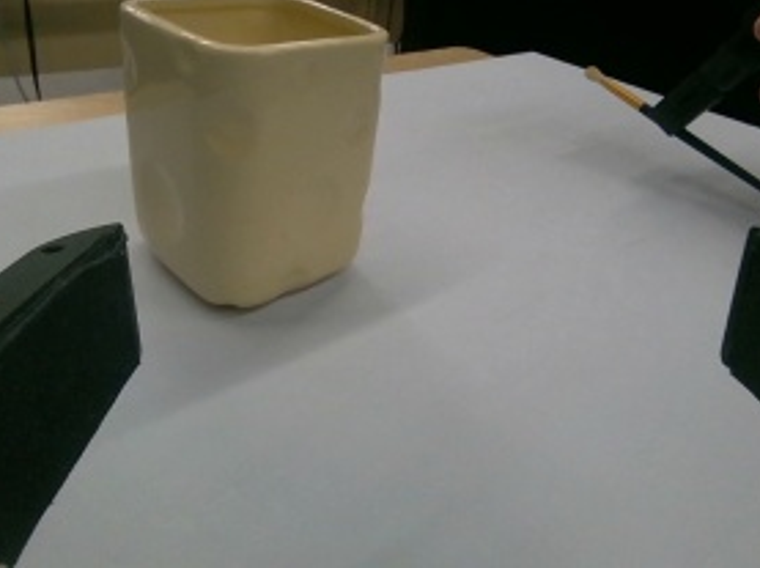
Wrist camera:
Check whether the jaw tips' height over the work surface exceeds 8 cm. yes
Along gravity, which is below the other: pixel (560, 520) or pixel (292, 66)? pixel (560, 520)
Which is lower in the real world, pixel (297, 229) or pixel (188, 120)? pixel (297, 229)
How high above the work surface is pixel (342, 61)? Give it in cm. 10.6
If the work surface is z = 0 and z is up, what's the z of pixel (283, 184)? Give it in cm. 6.3
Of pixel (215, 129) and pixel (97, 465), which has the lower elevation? pixel (97, 465)
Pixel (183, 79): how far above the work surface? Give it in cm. 9.8
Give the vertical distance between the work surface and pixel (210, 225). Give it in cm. 4.5
